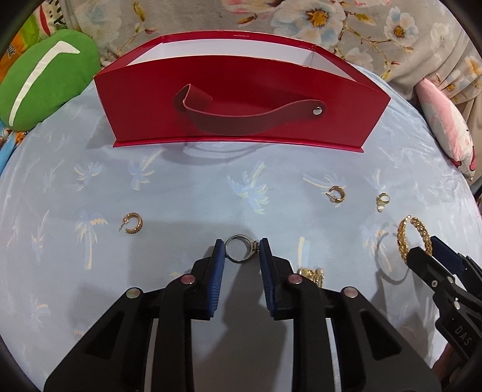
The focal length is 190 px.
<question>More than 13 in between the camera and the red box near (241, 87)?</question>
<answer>no</answer>
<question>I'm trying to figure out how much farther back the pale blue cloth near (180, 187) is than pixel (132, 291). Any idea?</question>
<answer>3.7 in behind.</answer>
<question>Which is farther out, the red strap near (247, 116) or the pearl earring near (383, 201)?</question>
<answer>The pearl earring lies farther out.</answer>
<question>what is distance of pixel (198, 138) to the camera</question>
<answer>About 7.5 in.</answer>
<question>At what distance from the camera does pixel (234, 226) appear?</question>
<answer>Maybe 5.5 in.</answer>
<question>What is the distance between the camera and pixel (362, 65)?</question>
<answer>Around 16.3 in.</answer>
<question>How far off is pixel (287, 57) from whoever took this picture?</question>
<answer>Close to 11.8 in.</answer>
